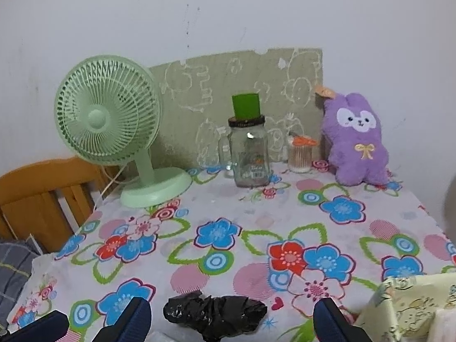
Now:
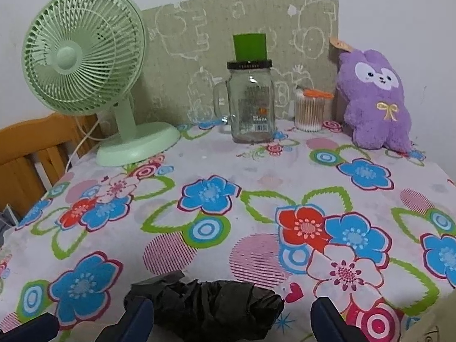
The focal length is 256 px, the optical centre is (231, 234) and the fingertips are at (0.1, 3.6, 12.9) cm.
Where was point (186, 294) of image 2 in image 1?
[204, 304]
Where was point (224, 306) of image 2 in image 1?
[228, 311]
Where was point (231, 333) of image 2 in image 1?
[232, 328]
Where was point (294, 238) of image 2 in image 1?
[279, 265]
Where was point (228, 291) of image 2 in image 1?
[230, 301]
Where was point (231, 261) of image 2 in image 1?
[234, 284]
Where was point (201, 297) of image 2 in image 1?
[214, 306]
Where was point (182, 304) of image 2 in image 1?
[201, 311]
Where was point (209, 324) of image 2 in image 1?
[219, 323]
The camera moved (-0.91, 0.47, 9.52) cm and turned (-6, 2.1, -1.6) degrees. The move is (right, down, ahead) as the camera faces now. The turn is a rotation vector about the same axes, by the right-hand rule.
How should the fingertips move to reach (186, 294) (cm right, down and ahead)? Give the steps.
Same point in image 1: (204, 304)
Lens distortion: too large to triangulate
Depth ≈ 16.2 cm
Right of the camera = (x - centre x) * depth / focal length = (186 - 231) * 16.2 / 256 = -2.8 cm
Down from the camera = (y - centre y) * depth / focal length = (294 - 234) * 16.2 / 256 = 3.8 cm
Offset = (right, down, depth) - fingertips = (-2.8, 3.8, 16.2) - (0.1, 3.6, 12.9) = (-2.9, 0.2, 3.3) cm
Between the fingers? no
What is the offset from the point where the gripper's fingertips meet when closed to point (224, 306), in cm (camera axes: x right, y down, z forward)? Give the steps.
Same point in image 1: (228, 311)
Lens distortion: too large to triangulate
Depth ≈ 15.2 cm
Right of the camera = (x - centre x) * depth / focal length = (224 - 231) * 15.2 / 256 = -0.4 cm
Down from the camera = (y - centre y) * depth / focal length = (306 - 234) * 15.2 / 256 = 4.3 cm
Offset = (right, down, depth) - fingertips = (-0.4, 4.3, 15.2) - (0.1, 3.6, 12.9) = (-0.5, 0.7, 2.3) cm
Between the fingers? no
